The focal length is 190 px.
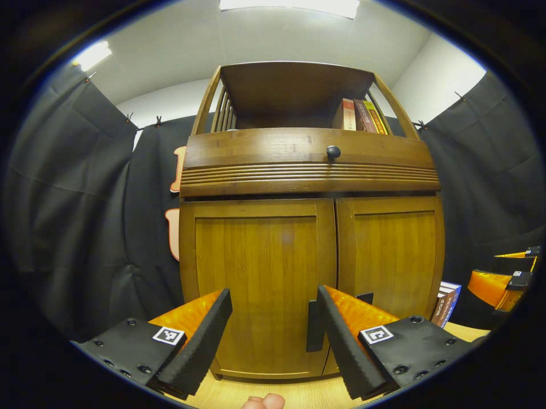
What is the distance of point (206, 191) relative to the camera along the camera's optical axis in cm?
31.2

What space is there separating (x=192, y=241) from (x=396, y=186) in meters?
0.41

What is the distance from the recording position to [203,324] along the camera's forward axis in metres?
0.08

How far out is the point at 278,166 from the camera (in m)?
0.32

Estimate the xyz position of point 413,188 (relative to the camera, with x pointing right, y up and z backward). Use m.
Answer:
(0.299, 0.041, -0.302)

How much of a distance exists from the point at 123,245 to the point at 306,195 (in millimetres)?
987

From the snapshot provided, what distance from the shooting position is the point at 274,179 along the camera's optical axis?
1.034 feet

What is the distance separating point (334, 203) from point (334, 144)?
137 millimetres

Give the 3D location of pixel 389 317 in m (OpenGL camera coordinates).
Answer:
(0.072, -0.078, -0.073)

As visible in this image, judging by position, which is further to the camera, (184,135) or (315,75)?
(184,135)

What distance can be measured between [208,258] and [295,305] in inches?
7.30

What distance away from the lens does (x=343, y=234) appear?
0.30 meters

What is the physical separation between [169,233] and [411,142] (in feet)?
3.44

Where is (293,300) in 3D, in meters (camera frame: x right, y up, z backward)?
(0.036, -0.195, -0.282)

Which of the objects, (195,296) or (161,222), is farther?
(161,222)

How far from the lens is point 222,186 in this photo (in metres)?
0.31

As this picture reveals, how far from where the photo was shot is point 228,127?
0.68 meters

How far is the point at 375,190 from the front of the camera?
1.007 feet

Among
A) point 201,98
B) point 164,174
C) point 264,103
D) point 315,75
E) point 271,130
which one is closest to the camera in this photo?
point 271,130

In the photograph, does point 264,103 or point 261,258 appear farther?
point 264,103

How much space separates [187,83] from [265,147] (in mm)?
1780

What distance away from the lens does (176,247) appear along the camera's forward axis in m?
0.79

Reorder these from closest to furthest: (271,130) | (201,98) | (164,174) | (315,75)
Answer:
(271,130), (315,75), (164,174), (201,98)
